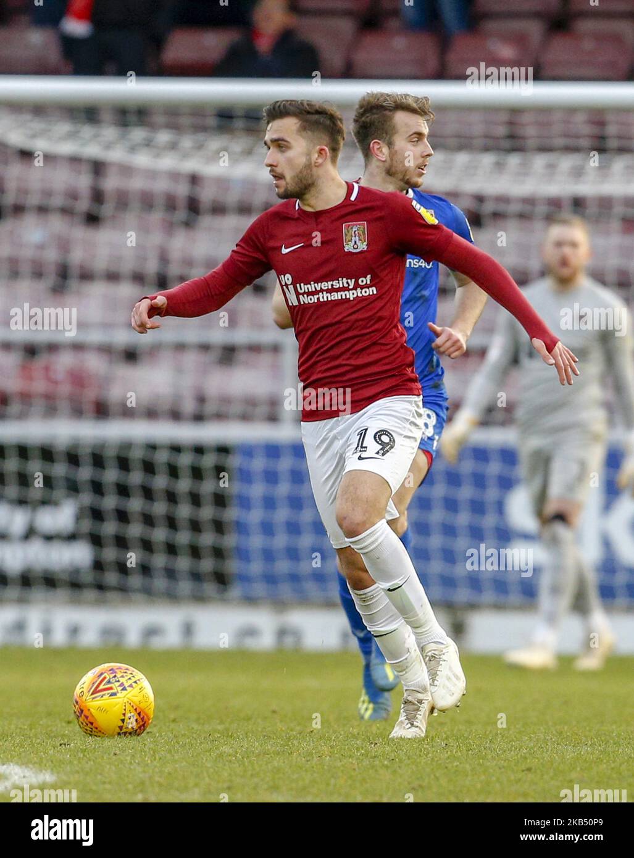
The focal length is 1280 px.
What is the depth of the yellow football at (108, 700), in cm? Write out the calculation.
Edge pixels: (72, 701), (154, 701)
Real span ≈ 29.2 cm
Apparent span = 154 - 72 = 82 px
Depth = focal length * real span / apparent span = 1280 * 29.2 / 82 = 455.8 cm
